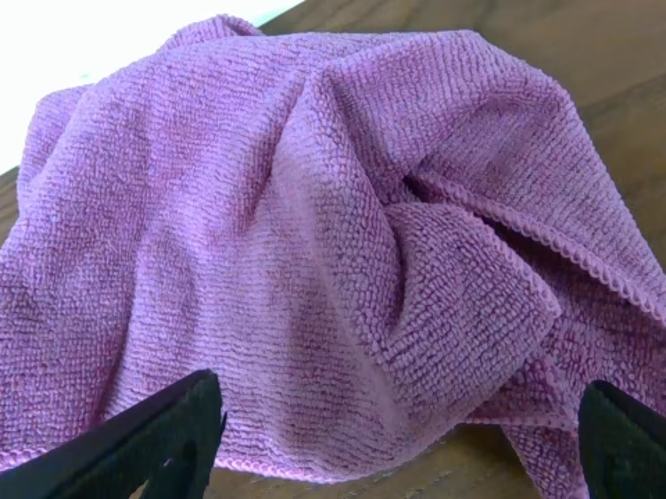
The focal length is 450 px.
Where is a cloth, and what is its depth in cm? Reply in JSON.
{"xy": [325, 222], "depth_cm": 11.1}
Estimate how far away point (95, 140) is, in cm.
13.9
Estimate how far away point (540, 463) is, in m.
0.112
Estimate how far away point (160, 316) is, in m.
0.141
